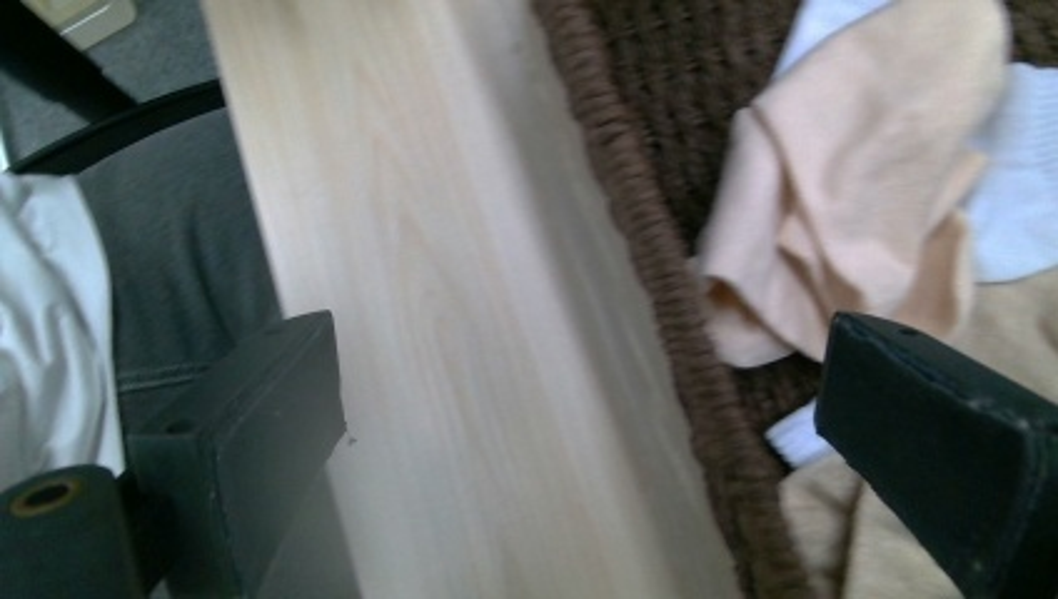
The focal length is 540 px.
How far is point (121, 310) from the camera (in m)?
0.344
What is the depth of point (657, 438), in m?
0.228
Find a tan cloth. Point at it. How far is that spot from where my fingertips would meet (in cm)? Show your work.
Where the fingertips would meet: at (571, 330), depth ~ 11.2 cm
Tan cloth: at (834, 235), depth ~ 18.6 cm
Ahead = object depth - fingertip depth = 18.6 - 11.2 = 7.4 cm
Right of the fingertips ~ 9.7 cm
Down from the fingertips ~ -2.8 cm
Distance = sqrt(ahead**2 + right**2 + down**2) = sqrt(7.4**2 + 9.7**2 + (-2.8)**2) = 12.5 cm
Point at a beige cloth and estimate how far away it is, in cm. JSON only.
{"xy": [864, 557], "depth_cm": 18.3}
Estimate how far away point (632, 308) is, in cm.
23.6
